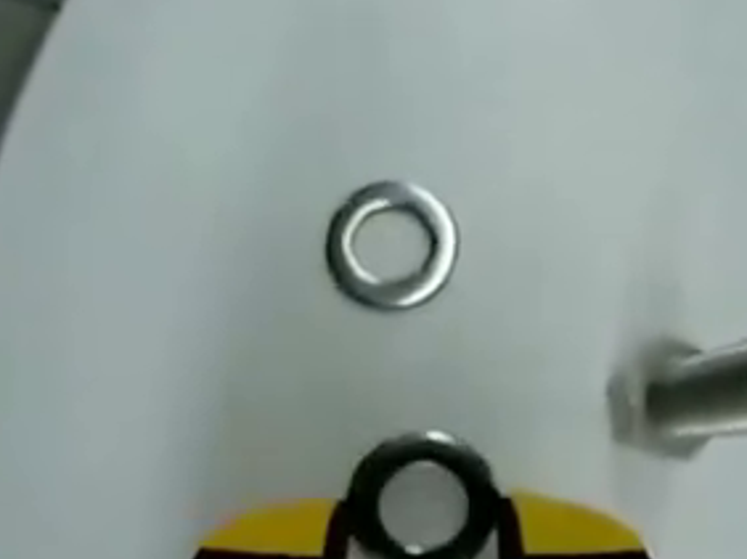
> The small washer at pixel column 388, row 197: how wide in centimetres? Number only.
3.5
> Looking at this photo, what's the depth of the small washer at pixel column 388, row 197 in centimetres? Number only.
15.6
